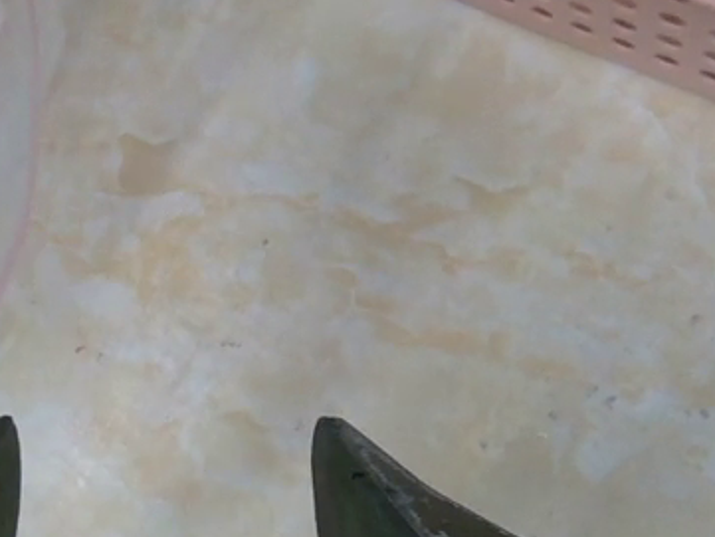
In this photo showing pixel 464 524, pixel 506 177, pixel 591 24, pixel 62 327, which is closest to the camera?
pixel 464 524

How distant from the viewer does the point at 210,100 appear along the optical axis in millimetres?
376

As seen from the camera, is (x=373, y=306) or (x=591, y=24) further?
(x=373, y=306)

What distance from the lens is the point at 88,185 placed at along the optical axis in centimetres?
38.3

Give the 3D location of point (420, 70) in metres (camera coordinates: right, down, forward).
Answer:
(0.023, -0.078, 0.356)

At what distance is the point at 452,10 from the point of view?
0.358 m

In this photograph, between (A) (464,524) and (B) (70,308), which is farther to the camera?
(B) (70,308)

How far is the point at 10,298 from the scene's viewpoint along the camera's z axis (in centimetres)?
38.1

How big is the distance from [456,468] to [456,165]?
11.4 centimetres

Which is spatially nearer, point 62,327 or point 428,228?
point 428,228

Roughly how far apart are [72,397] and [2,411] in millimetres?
38

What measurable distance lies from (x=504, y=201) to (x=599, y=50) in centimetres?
6.2

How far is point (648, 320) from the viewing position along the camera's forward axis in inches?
12.47

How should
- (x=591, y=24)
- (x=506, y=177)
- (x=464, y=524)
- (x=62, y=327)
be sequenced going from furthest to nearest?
(x=62, y=327) > (x=506, y=177) > (x=591, y=24) > (x=464, y=524)

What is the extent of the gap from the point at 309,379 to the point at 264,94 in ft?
0.407

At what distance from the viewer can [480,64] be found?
350 millimetres

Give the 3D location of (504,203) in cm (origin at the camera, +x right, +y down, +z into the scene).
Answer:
(5.2, -2.4, 33.7)

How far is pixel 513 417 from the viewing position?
0.320 metres

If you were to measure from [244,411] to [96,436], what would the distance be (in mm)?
70

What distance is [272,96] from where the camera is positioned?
369mm

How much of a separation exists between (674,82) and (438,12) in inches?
3.59

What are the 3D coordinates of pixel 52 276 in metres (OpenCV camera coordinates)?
(-0.140, 0.003, 0.378)

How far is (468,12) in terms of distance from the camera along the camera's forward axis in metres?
0.356
